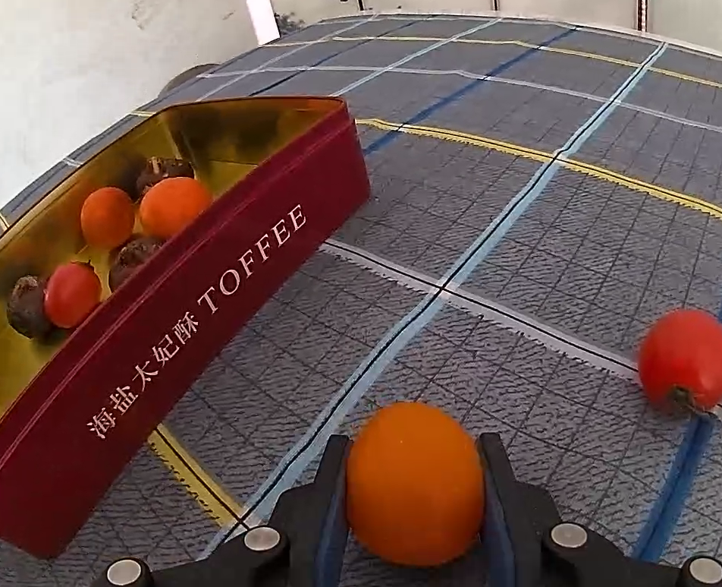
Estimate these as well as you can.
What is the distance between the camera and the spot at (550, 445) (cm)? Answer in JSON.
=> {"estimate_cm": 11.7}
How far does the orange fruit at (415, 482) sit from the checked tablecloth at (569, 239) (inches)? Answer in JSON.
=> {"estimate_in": 5.1}
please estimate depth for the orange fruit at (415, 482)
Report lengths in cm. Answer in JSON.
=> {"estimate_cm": 9.1}
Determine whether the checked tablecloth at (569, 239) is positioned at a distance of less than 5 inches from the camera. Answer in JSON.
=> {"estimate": false}
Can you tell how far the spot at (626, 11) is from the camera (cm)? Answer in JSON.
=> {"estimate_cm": 65.6}
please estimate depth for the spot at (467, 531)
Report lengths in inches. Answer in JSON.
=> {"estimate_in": 3.5}
